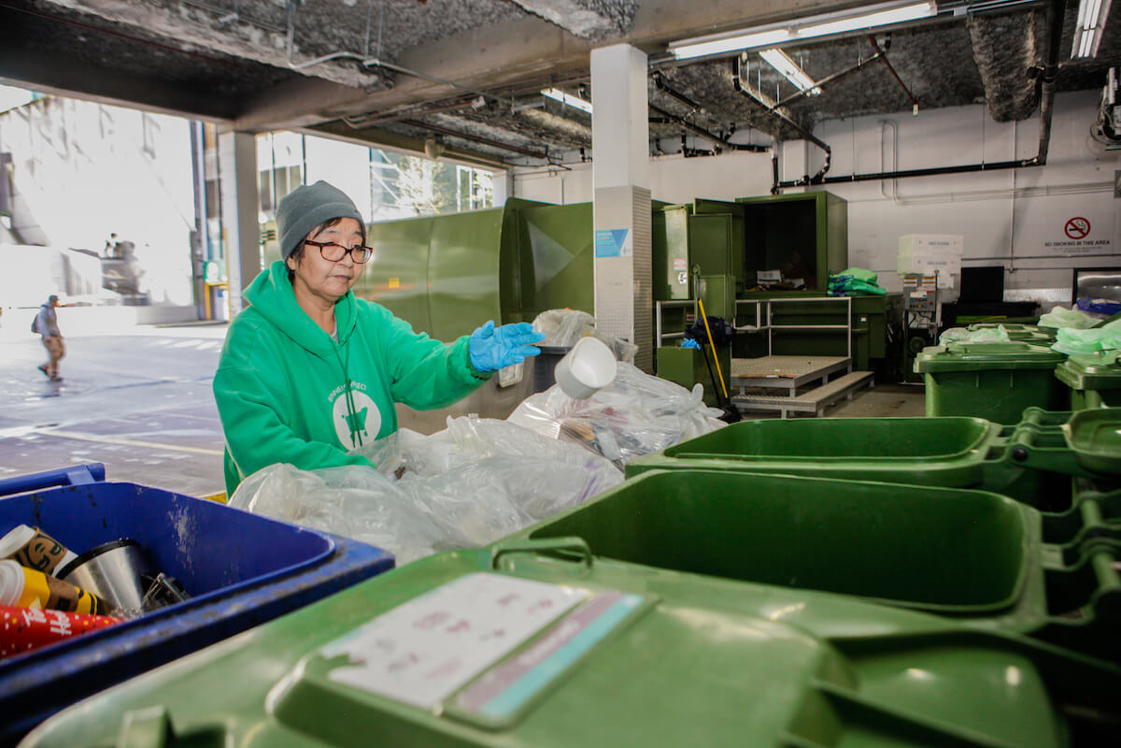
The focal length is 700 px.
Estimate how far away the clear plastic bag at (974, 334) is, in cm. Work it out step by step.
Edge pixels: (939, 337), (1008, 333)
Actual size ≈ 34.1 cm
Size in pixels = sqrt((1008 - 939)^2 + (337 - 333)^2) = 69 px
Distance from the camera = focal length * actual size / size in pixels = 700 * 34.1 / 69 = 345.9 cm
